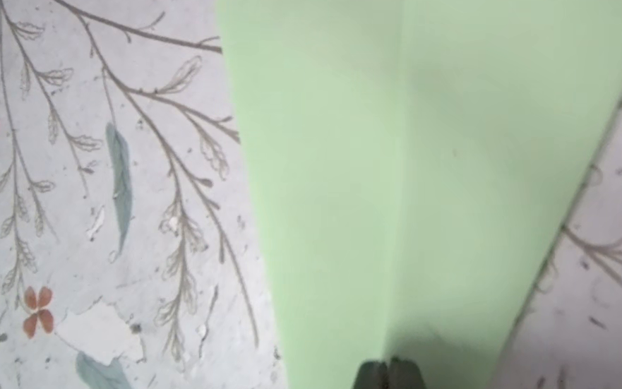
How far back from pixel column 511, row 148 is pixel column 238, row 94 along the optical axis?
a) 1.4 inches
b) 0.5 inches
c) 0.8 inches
a
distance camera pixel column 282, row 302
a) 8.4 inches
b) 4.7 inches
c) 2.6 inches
b
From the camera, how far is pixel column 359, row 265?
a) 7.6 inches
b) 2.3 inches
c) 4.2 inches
c
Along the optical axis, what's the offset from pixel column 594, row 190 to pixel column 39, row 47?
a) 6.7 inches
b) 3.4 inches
b
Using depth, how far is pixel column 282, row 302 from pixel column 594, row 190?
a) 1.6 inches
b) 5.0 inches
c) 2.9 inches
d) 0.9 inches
c
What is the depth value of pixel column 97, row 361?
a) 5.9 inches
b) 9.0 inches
a
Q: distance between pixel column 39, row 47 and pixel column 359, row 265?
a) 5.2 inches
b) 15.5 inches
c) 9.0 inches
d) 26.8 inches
a
